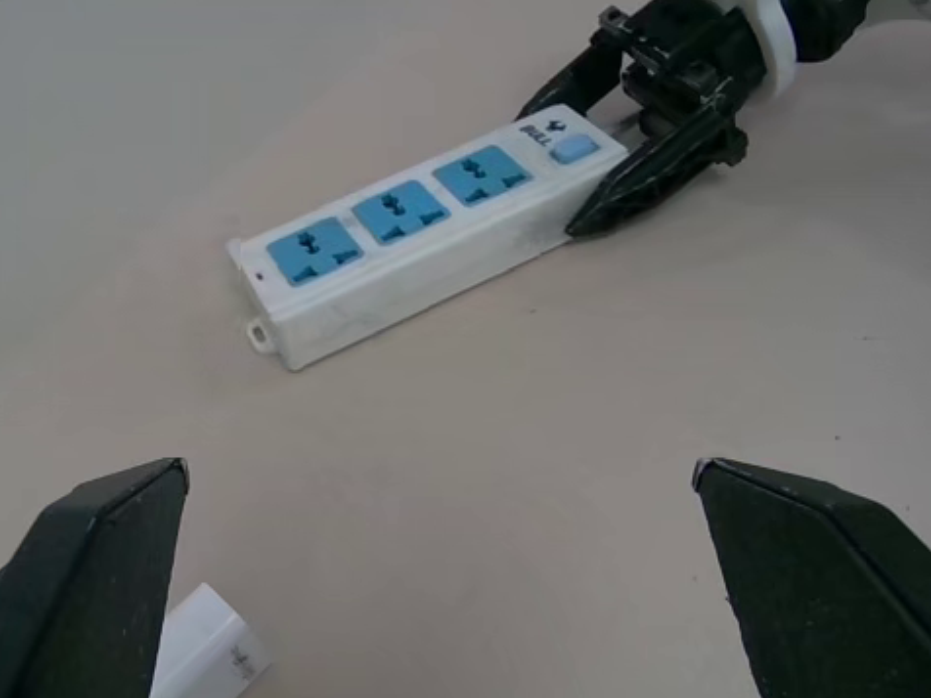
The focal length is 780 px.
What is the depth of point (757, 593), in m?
0.088
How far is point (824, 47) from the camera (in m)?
0.312
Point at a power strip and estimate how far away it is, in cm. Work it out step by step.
Pixel: (437, 229)
Edges: (258, 308), (627, 152)
Span in the image = sqrt((627 - 258)^2 + (308 - 152)^2) = 401 px
Real span ≈ 16.5 cm
Depth = focal length * real span / span in the image = 780 * 16.5 / 401 = 32.1 cm
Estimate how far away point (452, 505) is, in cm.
27.4
